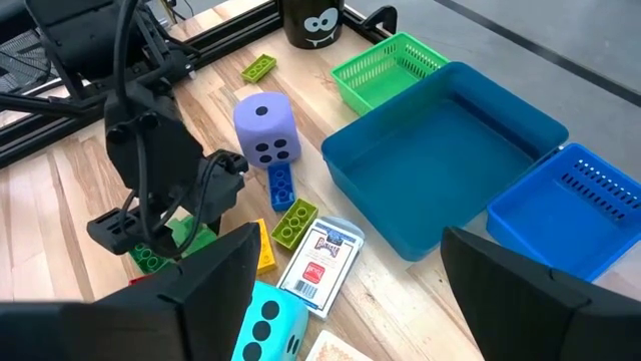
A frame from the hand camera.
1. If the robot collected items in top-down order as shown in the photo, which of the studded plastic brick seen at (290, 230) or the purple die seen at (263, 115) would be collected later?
the studded plastic brick
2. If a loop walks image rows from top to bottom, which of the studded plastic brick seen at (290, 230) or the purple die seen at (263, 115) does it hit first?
the purple die
